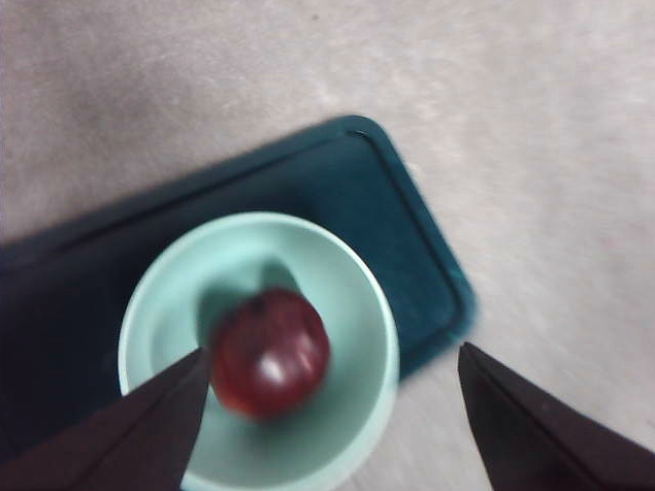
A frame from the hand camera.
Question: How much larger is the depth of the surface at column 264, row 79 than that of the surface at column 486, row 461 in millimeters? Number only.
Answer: 203

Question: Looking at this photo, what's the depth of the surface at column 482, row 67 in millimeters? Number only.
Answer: 367

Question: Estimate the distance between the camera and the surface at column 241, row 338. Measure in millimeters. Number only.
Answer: 224

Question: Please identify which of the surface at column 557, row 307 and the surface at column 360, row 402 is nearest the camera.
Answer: surface at column 360, row 402

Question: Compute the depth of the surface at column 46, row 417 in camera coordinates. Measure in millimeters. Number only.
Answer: 227

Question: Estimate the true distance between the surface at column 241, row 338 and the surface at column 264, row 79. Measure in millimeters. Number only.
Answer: 175

